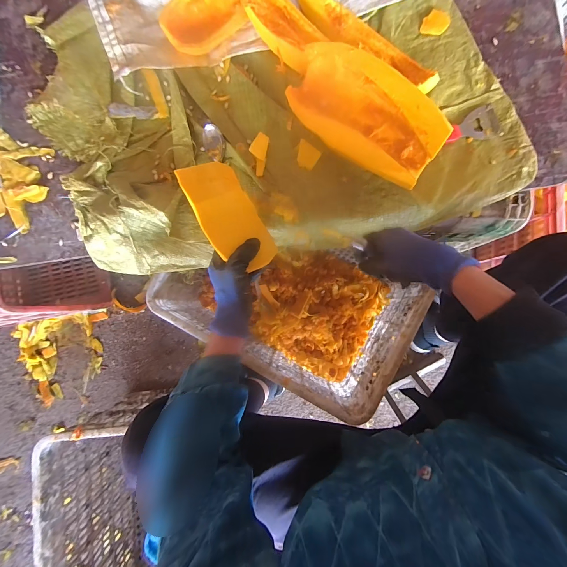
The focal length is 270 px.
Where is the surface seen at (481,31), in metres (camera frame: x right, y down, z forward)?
(0.371, -0.471, 0.503)

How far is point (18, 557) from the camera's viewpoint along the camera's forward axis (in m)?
0.849

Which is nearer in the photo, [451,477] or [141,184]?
[451,477]

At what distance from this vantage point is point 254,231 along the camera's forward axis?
40.9 cm

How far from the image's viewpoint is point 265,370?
542mm

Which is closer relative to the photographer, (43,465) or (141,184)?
(141,184)

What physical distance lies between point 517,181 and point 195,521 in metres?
0.693

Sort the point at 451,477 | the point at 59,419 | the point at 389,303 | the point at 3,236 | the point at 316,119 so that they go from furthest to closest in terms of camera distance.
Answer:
the point at 59,419 > the point at 389,303 > the point at 3,236 > the point at 316,119 > the point at 451,477

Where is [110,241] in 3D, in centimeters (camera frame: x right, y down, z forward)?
(-30.6, -7.5, 47.5)

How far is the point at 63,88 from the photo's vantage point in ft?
1.613

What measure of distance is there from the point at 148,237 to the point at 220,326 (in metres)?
0.258

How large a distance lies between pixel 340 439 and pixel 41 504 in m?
0.641

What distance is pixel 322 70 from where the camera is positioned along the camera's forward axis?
0.450 metres

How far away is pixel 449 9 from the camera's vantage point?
0.501m

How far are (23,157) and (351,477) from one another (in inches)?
31.25

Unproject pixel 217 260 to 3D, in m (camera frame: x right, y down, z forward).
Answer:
(-0.099, -0.035, 0.404)

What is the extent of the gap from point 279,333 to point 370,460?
0.440 meters

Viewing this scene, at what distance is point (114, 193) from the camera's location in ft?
1.558

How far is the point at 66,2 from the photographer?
1.769 feet

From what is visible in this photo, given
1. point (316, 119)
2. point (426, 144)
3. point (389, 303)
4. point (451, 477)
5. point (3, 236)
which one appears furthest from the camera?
point (389, 303)

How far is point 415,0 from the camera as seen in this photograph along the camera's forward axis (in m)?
0.504

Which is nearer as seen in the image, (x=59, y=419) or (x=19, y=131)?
(x=19, y=131)

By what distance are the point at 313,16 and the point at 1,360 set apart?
4.458 ft
